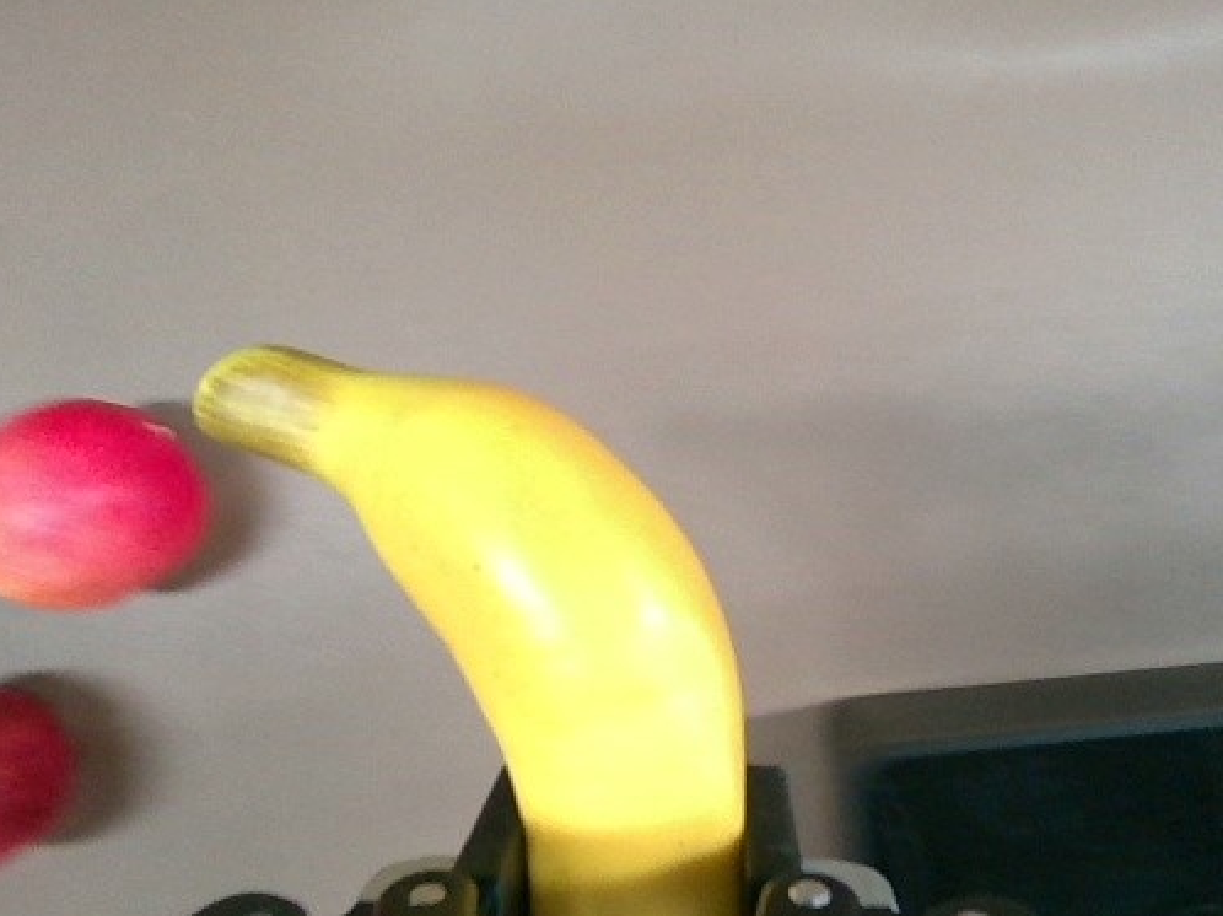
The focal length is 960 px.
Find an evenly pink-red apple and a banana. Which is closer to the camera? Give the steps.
Evenly pink-red apple: at (72, 504), depth ≈ 31.4 cm
Banana: at (553, 573), depth ≈ 12.2 cm
Depths: 12.2 < 31.4
Answer: banana
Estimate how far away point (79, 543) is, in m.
0.316
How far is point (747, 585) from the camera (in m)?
0.386
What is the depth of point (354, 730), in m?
0.385
